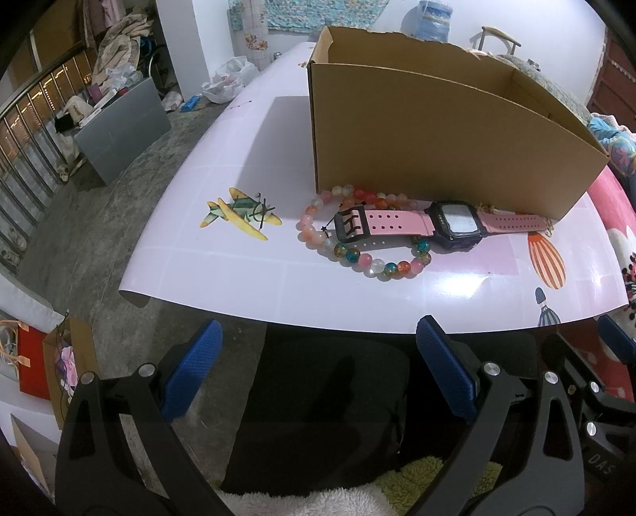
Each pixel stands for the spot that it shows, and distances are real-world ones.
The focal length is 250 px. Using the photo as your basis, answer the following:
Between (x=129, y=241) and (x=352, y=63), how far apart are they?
0.965 metres

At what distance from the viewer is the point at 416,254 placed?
0.170m

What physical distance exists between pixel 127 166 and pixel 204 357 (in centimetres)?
150.2

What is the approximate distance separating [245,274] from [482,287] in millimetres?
176

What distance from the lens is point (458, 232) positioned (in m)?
0.161

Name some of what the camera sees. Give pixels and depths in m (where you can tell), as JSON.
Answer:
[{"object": "pink glossy printed table mat", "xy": [247, 278], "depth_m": 0.164}, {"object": "multicoloured glass bead bracelet", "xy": [358, 254]}, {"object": "open brown cardboard box", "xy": [437, 135], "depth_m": 0.135}, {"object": "dark case", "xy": [453, 224], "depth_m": 0.165}]

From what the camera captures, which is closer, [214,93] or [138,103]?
[138,103]

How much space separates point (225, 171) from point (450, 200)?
0.698 feet

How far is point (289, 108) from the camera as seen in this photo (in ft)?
0.919

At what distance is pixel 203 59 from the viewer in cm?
109.2

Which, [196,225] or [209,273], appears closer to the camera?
[209,273]

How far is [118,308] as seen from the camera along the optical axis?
0.619 meters

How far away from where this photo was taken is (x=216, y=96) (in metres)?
1.213

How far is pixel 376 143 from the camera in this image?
0.149 m

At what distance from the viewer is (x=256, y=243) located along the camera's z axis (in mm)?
178

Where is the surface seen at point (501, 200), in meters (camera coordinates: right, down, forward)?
(0.169, -0.049, 0.177)

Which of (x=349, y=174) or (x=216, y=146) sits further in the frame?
(x=216, y=146)

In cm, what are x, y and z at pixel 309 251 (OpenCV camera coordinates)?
(-0.7, -0.1, 17.4)
